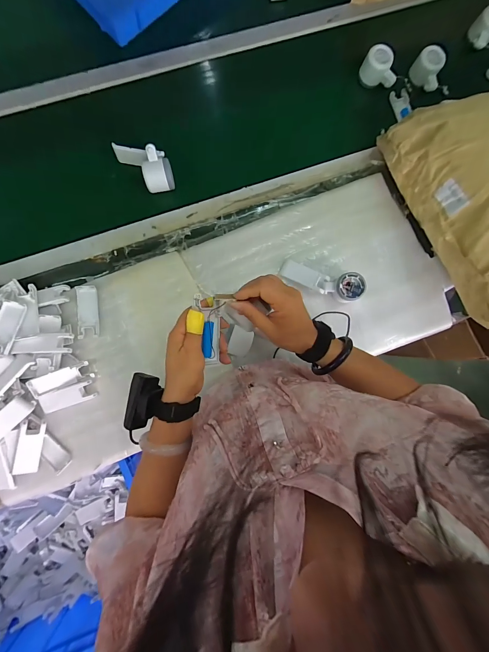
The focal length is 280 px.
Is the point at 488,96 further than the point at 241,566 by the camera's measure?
Yes

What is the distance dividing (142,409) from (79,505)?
0.533 meters

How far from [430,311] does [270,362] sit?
1.349 ft

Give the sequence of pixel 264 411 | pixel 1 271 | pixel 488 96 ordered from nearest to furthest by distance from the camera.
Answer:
1. pixel 264 411
2. pixel 488 96
3. pixel 1 271

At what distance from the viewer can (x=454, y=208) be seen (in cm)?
50.8

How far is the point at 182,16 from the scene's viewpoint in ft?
2.035

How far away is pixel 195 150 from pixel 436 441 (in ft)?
2.623

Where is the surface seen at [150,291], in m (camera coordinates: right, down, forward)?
(-0.194, -0.071, 0.573)

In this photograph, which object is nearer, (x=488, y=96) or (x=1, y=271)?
(x=488, y=96)

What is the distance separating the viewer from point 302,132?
0.622 meters

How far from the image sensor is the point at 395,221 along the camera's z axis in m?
0.633

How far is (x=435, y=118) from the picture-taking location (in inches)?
19.92

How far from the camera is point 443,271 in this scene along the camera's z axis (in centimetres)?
61.4

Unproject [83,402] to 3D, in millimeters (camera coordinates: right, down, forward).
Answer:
(-321, 152, 554)

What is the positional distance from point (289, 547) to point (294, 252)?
20.20 inches

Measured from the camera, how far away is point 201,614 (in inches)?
7.58

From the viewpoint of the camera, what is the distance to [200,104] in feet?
2.219

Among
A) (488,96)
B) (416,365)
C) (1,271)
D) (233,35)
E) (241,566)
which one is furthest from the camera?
(416,365)

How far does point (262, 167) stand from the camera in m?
0.704

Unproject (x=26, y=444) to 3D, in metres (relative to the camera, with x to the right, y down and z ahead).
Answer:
(-0.409, 0.222, 0.522)

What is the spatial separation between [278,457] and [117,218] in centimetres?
74.7

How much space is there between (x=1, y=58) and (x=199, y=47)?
41.5cm

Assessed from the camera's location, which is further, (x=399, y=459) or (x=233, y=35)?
(x=233, y=35)
